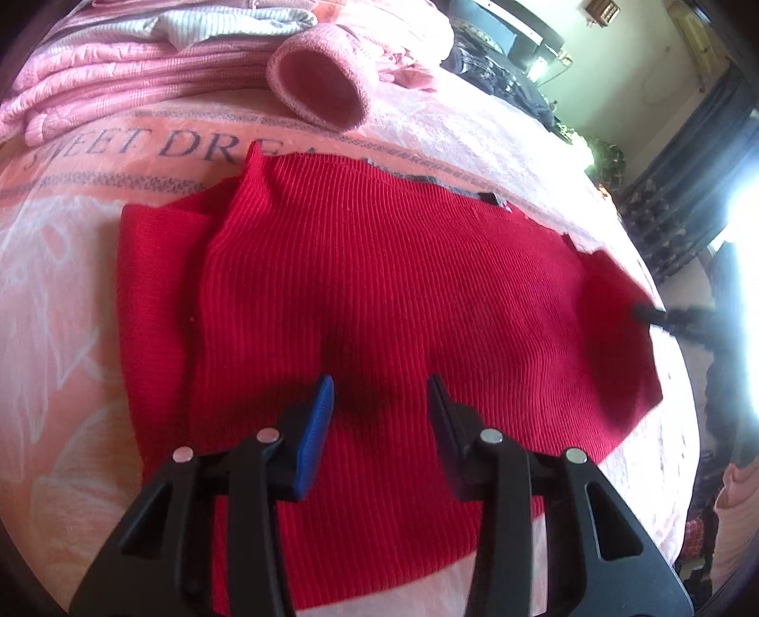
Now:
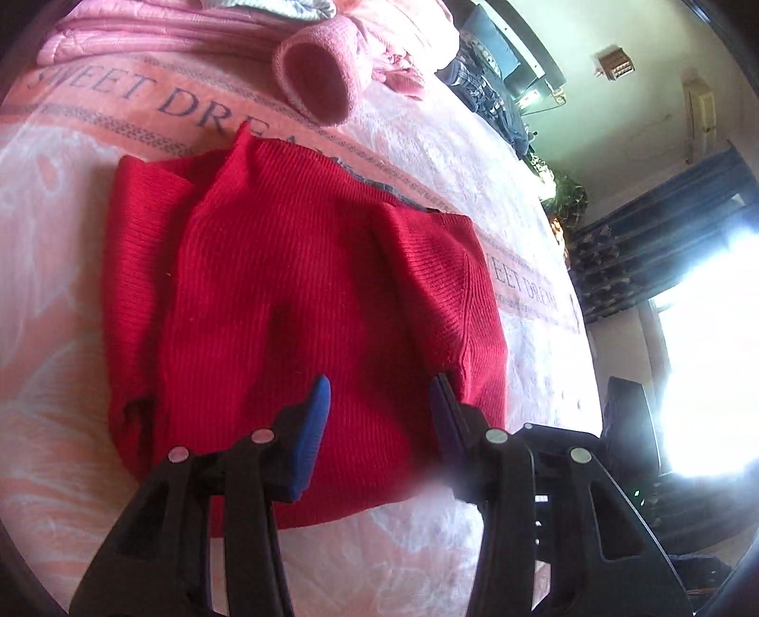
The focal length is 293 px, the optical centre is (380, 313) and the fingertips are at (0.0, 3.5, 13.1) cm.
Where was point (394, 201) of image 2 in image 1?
[441, 192]
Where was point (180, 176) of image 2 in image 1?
[192, 212]
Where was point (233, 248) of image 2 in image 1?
[262, 274]
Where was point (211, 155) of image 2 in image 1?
[223, 185]
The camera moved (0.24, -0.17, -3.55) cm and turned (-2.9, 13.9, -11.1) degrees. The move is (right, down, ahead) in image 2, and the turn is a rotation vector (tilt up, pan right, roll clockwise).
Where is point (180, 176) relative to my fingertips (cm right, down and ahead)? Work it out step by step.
Match in image 1: (192, 212)
Lens distortion: too large to triangulate
Depth by eye: about 14.9 cm
Right of the camera: about -13.7 cm
Down from the camera: about -9.4 cm
From the fingertips = (right, down, depth) - fingertips = (-13.7, -9.4, 14.9) - (0.0, 3.5, 13.1) = (-13.7, -12.9, 1.8) cm
Would closing now pinch that exact spot? no
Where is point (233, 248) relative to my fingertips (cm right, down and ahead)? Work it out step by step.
Match in image 1: (262, 274)
Lens distortion: too large to triangulate
Depth by eye: about 15.7 cm
Right of the camera: about -8.8 cm
Down from the camera: about -3.9 cm
From the fingertips = (right, down, depth) - fingertips = (-8.8, -3.9, 15.7) - (0.0, 3.5, 13.1) = (-8.8, -7.4, 2.6) cm
Would closing now pinch that exact spot? no
